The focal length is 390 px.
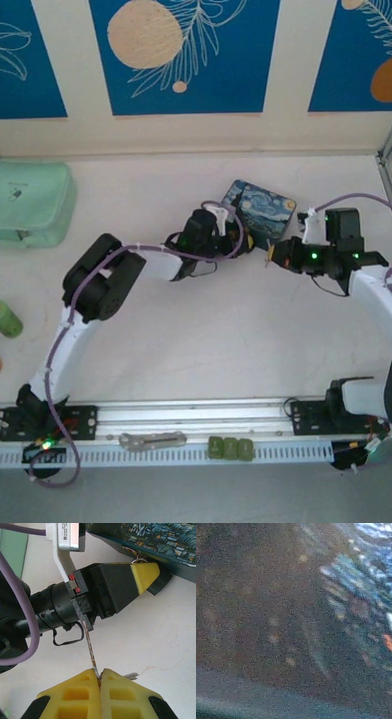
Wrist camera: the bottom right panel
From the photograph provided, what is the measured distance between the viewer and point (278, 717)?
0.039 m

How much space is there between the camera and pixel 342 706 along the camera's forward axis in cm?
4.6

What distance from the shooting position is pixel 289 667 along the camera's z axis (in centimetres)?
4.3

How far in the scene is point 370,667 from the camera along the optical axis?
0.179 feet
